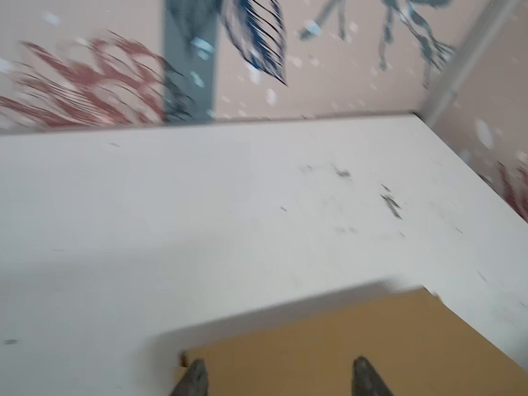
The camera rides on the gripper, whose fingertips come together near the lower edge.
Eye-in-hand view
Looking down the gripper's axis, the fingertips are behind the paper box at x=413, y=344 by 14.6 cm.
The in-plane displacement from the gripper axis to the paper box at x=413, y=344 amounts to 13.3 cm right and 17.1 cm down.
